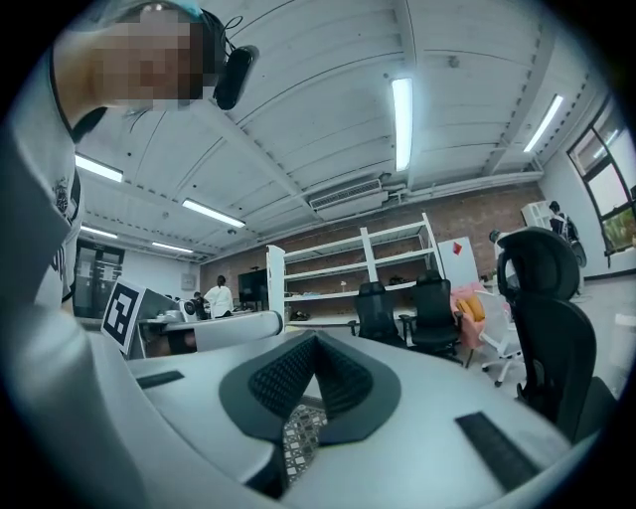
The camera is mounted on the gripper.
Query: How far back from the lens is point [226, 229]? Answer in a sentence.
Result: The range from the camera to point [226, 229] is 302cm.
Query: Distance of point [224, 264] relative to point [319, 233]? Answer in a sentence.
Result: The distance from point [319, 233] to point [224, 264] is 315cm.
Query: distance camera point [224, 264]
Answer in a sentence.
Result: Along the camera's viewing axis, point [224, 264] is 406cm out.
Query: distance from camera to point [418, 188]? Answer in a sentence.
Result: The picture puts point [418, 188] at a depth of 227cm.
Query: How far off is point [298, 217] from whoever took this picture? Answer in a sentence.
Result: Point [298, 217] has a depth from the camera of 301cm.
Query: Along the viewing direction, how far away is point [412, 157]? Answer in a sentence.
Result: From the viewpoint of this photo, point [412, 157] is 159cm away.
